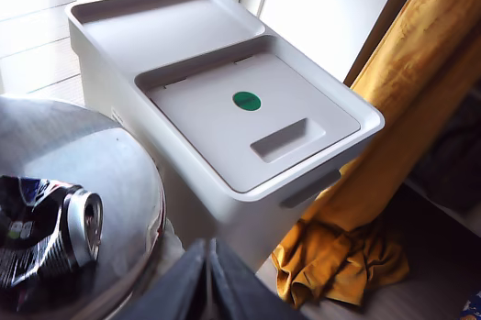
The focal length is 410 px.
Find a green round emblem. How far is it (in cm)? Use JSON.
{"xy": [245, 100], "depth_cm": 52.1}
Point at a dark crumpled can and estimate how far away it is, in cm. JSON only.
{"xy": [22, 230], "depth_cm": 33.0}
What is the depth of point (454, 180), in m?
0.995
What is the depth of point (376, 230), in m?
1.155
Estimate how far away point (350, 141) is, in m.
0.445
